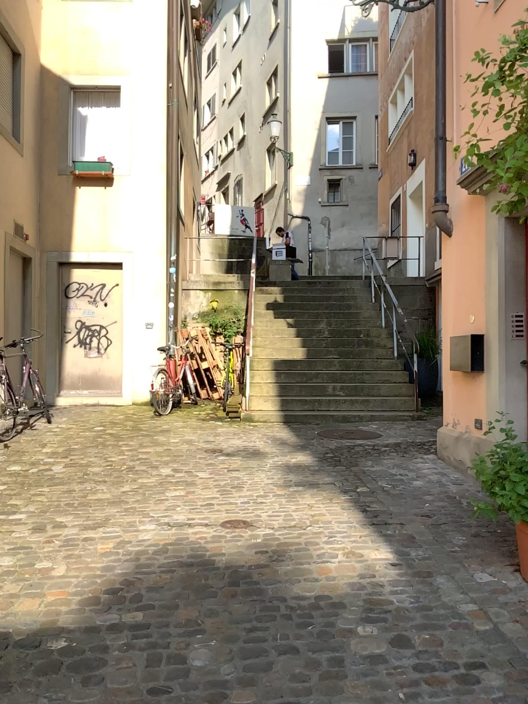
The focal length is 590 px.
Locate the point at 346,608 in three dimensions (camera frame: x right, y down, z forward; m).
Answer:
(0.35, 1.12, 2.54)

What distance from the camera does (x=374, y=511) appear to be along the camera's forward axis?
148 inches

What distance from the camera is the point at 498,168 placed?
282cm

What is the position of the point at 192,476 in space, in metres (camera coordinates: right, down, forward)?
(-0.58, 1.00, 4.66)

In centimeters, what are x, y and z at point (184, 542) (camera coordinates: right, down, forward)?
(-46, 109, 333)

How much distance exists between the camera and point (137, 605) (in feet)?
8.54

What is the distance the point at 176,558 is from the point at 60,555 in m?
0.63

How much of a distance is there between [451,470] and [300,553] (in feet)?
6.56

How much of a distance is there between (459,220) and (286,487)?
98.5 inches

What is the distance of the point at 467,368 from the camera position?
466cm

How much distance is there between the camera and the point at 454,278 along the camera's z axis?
486 centimetres

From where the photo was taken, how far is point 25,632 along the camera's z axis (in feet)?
7.91

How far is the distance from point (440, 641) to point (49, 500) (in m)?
2.83

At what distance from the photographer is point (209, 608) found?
8.40 feet

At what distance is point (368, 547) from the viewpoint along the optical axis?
10.5ft

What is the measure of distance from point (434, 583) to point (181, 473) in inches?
97.4

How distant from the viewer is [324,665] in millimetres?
2135
